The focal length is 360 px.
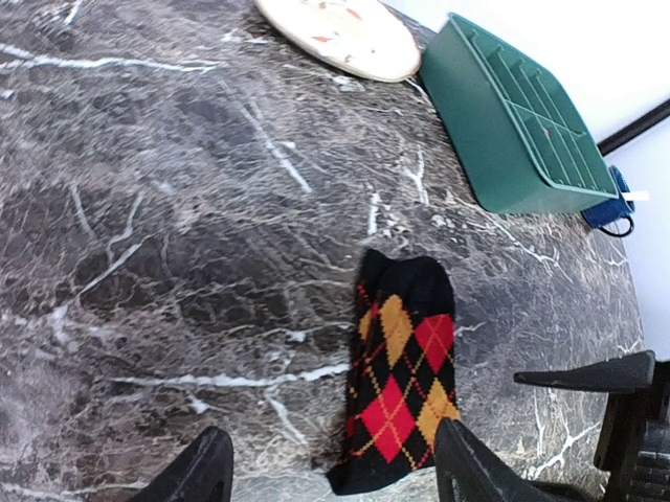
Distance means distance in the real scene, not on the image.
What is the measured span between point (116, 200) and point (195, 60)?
14.1 cm

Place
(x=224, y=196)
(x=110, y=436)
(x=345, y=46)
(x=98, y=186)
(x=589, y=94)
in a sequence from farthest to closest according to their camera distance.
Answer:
1. (x=589, y=94)
2. (x=345, y=46)
3. (x=224, y=196)
4. (x=98, y=186)
5. (x=110, y=436)

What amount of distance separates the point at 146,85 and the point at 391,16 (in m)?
0.32

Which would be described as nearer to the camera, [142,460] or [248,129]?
[142,460]

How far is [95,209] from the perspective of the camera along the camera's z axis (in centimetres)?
17.9

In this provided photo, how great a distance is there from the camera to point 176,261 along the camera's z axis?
193mm

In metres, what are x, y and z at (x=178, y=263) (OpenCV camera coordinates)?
(-0.084, 0.006, 0.193)

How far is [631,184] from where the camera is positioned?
0.66 m

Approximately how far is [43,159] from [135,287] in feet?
0.34

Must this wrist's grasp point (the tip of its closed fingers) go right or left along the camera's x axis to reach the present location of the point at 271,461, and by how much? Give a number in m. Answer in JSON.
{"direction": "left", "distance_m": 0.033}

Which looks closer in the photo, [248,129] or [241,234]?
[241,234]

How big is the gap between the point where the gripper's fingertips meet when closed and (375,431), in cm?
12.0

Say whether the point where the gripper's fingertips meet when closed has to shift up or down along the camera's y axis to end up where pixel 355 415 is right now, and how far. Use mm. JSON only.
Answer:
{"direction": "down", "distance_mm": 45}

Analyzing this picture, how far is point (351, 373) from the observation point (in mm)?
215

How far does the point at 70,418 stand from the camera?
136 millimetres

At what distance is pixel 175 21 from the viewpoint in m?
0.26

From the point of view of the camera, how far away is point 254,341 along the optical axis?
19.7cm

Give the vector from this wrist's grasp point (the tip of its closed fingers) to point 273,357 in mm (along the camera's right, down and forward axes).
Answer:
(-32, 8, 109)

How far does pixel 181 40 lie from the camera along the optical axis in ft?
0.82

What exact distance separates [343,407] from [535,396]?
216 mm

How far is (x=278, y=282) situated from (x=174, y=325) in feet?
0.22

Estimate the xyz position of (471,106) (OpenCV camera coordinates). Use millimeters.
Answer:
(147, -149, 325)

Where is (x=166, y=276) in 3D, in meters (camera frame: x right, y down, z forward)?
(-0.089, 0.013, 0.187)

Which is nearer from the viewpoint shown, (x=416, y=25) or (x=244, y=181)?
(x=244, y=181)

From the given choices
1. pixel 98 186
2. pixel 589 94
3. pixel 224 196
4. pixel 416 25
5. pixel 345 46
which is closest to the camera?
pixel 98 186

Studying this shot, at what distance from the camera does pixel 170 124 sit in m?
0.22

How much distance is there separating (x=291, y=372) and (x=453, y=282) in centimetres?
16.0
